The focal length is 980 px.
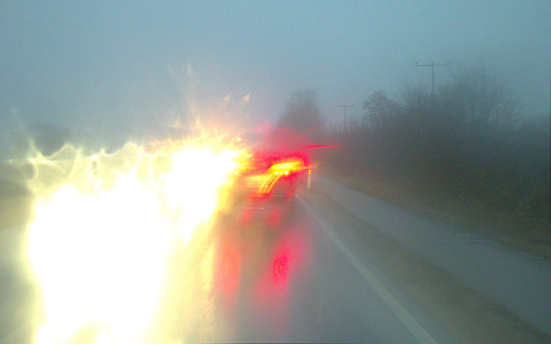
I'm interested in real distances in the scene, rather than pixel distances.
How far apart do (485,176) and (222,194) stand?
10.4 meters

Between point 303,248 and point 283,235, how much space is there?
51 cm

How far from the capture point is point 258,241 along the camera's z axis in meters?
21.3

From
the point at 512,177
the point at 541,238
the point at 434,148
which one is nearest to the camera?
the point at 541,238

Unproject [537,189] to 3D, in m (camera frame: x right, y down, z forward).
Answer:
(6.16, 0.47, 22.91)

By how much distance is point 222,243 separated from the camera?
21.1 m

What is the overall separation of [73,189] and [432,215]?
10.2 meters

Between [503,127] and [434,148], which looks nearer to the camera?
[434,148]

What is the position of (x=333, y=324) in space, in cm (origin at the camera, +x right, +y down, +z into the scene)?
(54, 140, 885)

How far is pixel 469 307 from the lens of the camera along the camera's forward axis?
10.6 meters

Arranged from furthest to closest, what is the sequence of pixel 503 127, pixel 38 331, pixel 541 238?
pixel 503 127 > pixel 541 238 > pixel 38 331

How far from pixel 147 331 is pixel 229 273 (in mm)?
12441

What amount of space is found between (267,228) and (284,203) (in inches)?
123

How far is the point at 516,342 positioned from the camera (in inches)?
340

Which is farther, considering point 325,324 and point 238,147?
point 238,147

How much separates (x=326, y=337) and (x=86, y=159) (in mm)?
17903

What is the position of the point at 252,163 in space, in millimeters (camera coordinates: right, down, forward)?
(-460, -107, 21071)

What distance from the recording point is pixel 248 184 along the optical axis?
2102 cm

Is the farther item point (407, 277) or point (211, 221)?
point (211, 221)

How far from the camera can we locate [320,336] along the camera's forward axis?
8.11 metres

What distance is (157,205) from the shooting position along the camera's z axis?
2524 centimetres

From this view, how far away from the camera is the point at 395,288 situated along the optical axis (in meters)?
10.8

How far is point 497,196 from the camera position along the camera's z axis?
85.3 feet
